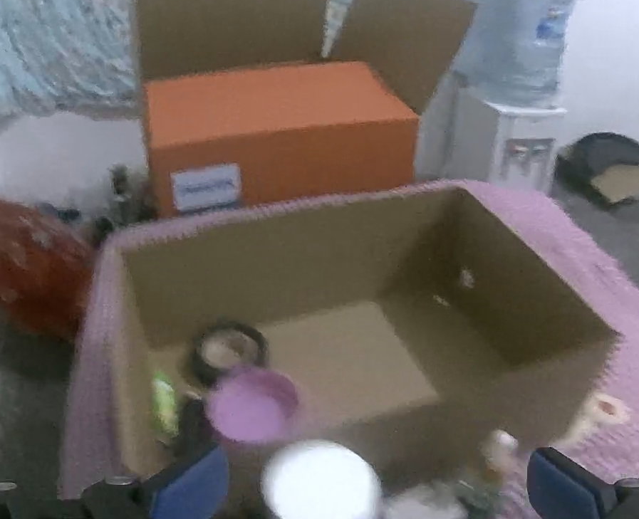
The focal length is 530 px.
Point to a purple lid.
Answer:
(253, 409)

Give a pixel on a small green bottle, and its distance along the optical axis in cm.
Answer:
(484, 489), 27.5 cm

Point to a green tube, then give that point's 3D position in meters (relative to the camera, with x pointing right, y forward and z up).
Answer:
[164,404], at (-0.120, 0.385, -0.107)

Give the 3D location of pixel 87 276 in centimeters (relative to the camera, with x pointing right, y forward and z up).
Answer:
(-50.3, 108.2, -2.5)

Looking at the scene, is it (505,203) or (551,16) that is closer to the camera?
(505,203)

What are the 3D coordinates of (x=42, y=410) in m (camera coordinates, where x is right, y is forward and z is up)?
(-0.591, 0.983, -0.294)

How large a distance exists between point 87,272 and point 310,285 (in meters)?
0.79

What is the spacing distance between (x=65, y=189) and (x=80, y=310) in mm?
527

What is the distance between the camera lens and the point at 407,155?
845mm

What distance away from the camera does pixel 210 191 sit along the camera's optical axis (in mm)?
773

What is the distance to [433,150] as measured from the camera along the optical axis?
5.611 feet

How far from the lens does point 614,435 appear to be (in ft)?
1.20

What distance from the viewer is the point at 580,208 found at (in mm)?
1665

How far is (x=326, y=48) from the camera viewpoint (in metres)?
1.12

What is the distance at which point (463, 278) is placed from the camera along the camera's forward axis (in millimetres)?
487

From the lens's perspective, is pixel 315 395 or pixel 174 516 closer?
pixel 174 516

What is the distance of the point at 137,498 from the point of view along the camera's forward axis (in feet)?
0.29

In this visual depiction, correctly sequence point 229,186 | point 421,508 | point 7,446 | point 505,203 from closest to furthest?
point 421,508, point 505,203, point 229,186, point 7,446

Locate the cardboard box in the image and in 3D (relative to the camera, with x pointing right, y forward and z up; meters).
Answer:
[519,315], at (0.162, 0.410, -0.043)

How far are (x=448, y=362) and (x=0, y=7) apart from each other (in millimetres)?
1381

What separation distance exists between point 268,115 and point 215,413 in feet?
1.74

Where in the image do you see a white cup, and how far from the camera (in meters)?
(323, 517), 0.219 meters
